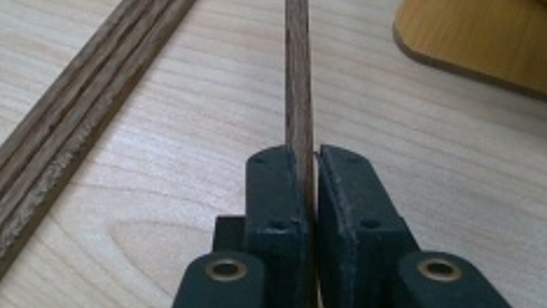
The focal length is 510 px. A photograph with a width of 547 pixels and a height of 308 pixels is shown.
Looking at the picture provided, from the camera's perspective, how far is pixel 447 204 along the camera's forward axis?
5.27 inches

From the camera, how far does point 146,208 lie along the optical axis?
0.142 meters

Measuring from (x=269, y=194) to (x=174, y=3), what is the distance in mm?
108

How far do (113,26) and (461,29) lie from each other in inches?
4.40

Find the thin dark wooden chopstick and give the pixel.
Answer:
(298, 26)

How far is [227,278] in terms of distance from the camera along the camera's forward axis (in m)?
0.068

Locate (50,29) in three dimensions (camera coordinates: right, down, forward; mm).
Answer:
(-79, -44, 177)

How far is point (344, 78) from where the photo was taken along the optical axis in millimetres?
156

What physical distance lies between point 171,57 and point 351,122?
0.206 ft

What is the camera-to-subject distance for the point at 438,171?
13.9cm

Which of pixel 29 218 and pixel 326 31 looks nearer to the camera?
pixel 29 218

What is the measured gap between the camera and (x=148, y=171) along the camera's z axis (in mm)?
147

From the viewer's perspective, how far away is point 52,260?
13.7cm

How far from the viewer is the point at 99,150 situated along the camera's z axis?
0.499 ft

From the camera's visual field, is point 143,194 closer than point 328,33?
Yes

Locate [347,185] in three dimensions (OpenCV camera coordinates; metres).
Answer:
(0.012, 0.005, 0.087)
